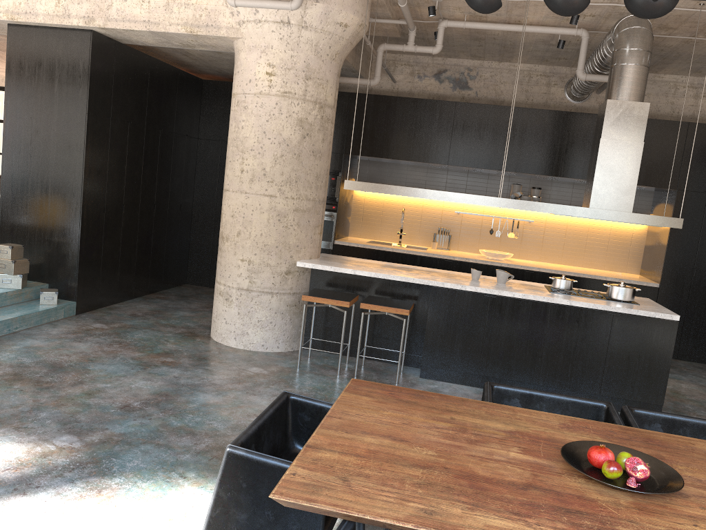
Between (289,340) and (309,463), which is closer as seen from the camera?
(309,463)

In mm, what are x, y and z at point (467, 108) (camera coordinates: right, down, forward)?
(1533, -2095, 8167)

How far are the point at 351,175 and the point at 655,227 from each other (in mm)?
4369

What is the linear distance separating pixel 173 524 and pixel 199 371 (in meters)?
2.38

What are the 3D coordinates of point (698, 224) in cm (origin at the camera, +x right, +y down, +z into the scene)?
(439, -51, 776)

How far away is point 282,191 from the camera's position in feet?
19.5

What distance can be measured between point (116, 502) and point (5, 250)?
13.4ft

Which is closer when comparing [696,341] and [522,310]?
[522,310]

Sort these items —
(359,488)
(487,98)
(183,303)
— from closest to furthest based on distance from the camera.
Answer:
(359,488), (183,303), (487,98)

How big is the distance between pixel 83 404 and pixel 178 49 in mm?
4895

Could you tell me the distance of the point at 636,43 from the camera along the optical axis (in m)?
5.50

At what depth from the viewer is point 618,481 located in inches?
89.6

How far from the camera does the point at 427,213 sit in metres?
9.42

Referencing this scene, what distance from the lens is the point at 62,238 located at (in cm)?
661

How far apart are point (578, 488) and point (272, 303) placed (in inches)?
167

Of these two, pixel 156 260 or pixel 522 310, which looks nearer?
pixel 522 310

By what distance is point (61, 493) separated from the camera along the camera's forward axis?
3.15 meters

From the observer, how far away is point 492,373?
18.7ft

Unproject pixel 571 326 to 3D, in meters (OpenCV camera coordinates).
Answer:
(1.98, 0.55, 5.53)

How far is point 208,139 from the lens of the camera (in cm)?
893

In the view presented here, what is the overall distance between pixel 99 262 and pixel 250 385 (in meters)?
2.96

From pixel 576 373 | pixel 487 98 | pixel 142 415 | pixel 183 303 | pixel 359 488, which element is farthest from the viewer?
pixel 487 98

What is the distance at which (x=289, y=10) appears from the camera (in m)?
5.55
